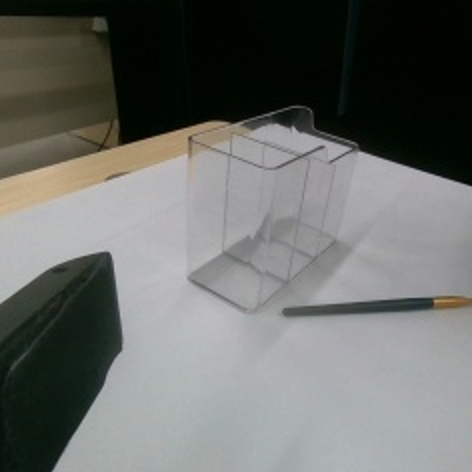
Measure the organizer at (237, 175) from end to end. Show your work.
Physical size: about 13.5 cm
Opposite edges: (273, 113), (273, 295)
Size in the image = 295 - 113 = 182 px
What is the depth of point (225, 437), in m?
0.205
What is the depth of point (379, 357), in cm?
26.3
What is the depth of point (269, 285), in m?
0.283
